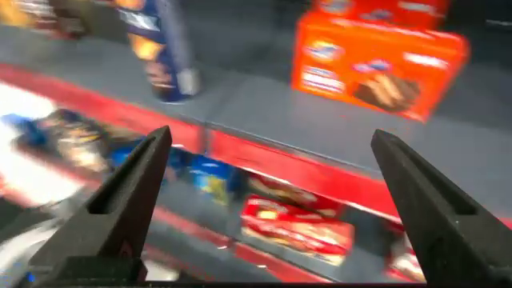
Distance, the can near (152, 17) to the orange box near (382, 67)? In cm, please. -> 26.9 cm
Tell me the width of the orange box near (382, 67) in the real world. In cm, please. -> 10.6 cm
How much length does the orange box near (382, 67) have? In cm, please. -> 17.7 cm
